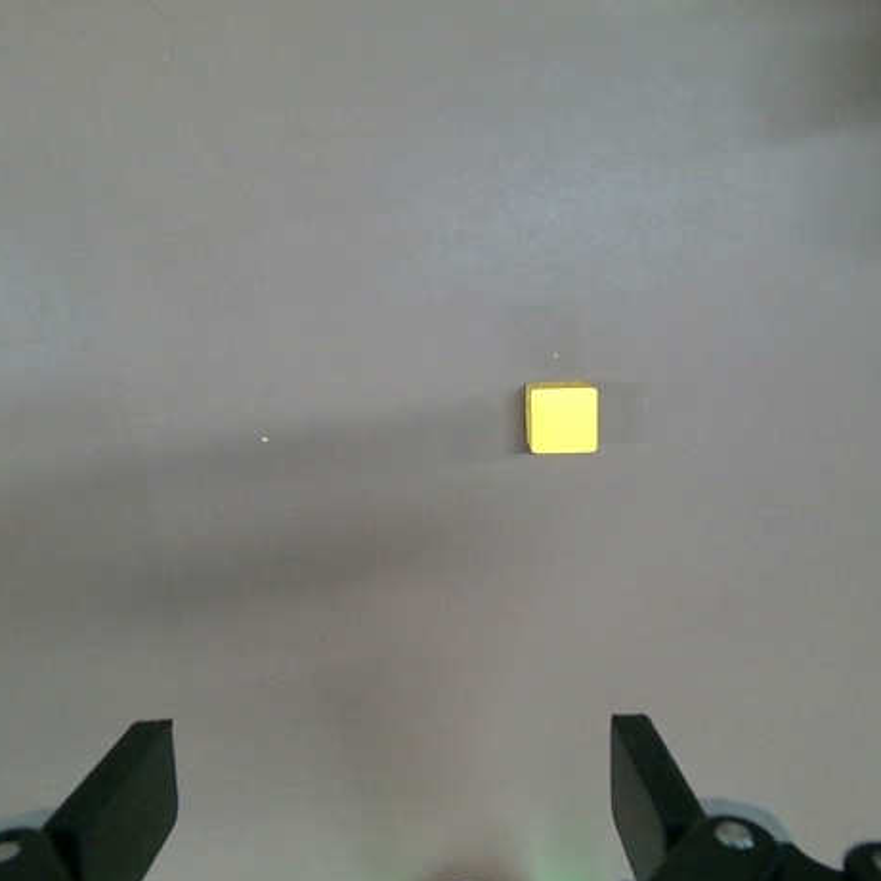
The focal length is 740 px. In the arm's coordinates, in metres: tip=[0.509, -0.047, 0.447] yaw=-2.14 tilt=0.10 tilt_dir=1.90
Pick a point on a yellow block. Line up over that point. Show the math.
Yellow block: at (562, 409)
Going straight down, the gripper lands at: (458, 427)
Gap right in the image ≈ 0.079 m
Gap up in the image ≈ 0.020 m
Image right, in the arm's axes = (cos(yaw), sin(yaw)) = (cos(-2.14), sin(-2.14)) = (-0.539, -0.842)
Image up, in the arm's axes = (-sin(yaw), cos(yaw)) = (0.842, -0.539)
Move = gap right × image right + gap up × image up = 0.079 × (-0.539, -0.842) + 0.020 × (0.842, -0.539) = (-0.026, -0.077) m
Goal = tip + move = (0.509, -0.047) + (-0.026, -0.077) = (0.483, -0.124) m
Distance to move = √((-0.026)² + (-0.077)²) = 0.081 m
Lined up to begin with (within 0.02 m)? 0.081 ≥ 0.02, so no
